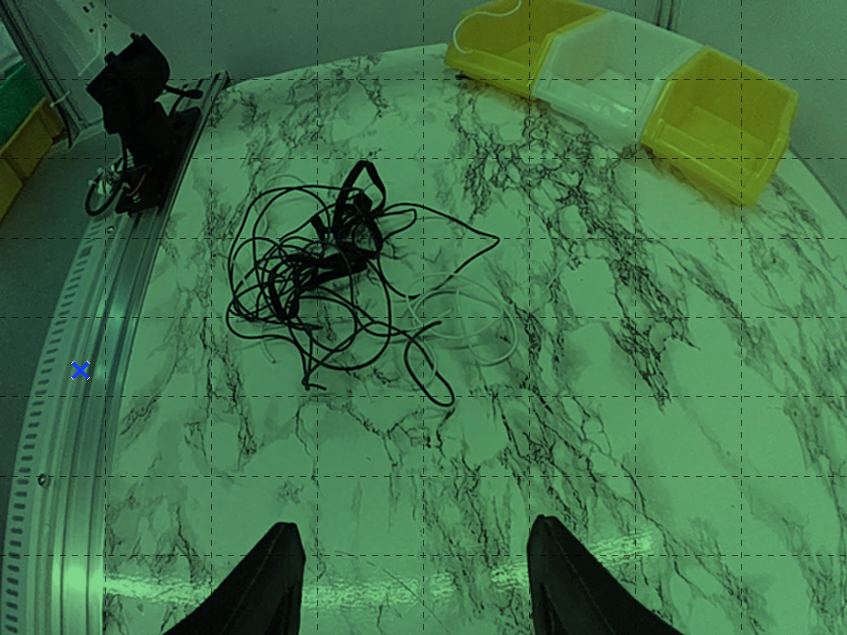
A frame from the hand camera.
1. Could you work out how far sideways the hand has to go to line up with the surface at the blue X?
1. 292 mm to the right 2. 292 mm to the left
2.
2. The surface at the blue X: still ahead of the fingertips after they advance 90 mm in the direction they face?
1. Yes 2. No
1.
